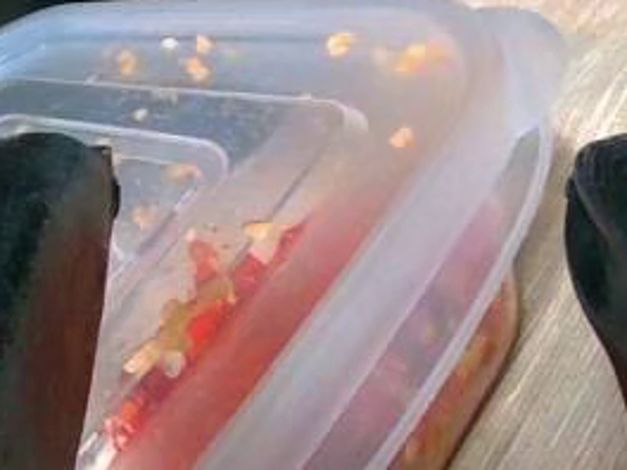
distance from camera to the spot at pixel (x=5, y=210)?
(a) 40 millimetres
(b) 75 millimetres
b
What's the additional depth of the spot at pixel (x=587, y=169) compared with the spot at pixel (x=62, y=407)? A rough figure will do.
21 millimetres
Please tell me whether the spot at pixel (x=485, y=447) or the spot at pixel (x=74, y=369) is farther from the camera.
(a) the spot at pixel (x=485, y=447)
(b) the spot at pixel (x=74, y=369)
a
